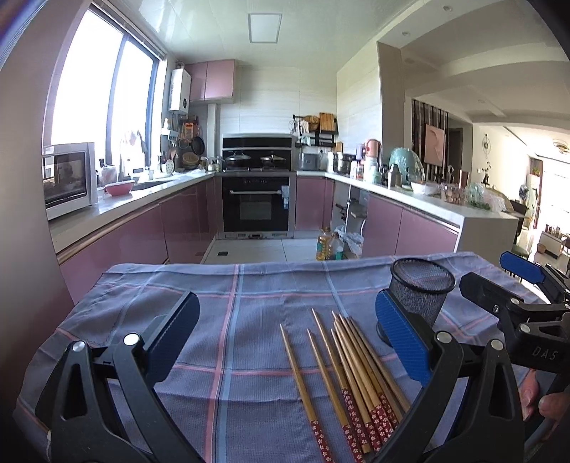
### Is the oven at x=257, y=207 over 400 millimetres wide? (yes/no)
yes

### Okay, so there's the blue checked cloth at x=228, y=321. Is the oven at x=257, y=207 closer to the camera than that, or farther?
farther

### What vertical direction in the picture is the oven at x=257, y=207 from the blue checked cloth at x=228, y=321, up or down?
up

